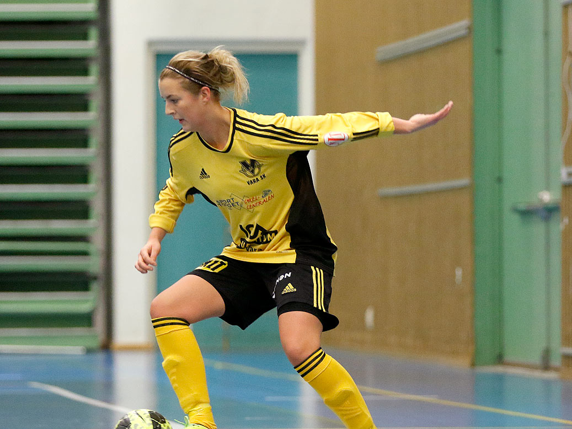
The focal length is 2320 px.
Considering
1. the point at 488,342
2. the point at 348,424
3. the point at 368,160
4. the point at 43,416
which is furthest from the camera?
the point at 368,160

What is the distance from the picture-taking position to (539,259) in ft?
64.8

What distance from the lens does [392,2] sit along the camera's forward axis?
2419 centimetres

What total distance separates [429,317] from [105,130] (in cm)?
833

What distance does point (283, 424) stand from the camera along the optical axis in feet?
39.3

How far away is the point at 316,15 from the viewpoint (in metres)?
28.8

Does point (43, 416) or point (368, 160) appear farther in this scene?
point (368, 160)

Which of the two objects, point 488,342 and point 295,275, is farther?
point 488,342

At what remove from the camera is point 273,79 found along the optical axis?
94.6ft

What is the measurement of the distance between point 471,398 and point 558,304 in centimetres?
429

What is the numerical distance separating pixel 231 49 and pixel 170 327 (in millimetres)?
20040

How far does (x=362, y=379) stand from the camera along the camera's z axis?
18.2 metres

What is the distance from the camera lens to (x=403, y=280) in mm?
23751

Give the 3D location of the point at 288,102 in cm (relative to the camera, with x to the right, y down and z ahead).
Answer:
(3, -139, 2883)

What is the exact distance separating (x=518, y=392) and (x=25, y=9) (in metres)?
14.3

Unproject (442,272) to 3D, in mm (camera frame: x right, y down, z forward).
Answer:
(1480, 552, 22002)

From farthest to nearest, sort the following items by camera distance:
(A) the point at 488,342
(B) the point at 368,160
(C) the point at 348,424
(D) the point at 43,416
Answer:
1. (B) the point at 368,160
2. (A) the point at 488,342
3. (D) the point at 43,416
4. (C) the point at 348,424

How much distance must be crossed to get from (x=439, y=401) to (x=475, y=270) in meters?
6.32

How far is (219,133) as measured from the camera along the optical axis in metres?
8.79

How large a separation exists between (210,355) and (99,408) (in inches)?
458

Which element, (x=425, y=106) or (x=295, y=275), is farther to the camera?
(x=425, y=106)

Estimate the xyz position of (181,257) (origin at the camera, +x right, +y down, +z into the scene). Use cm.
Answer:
(-128, 53, 2853)

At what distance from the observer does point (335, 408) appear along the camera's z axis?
8421 millimetres
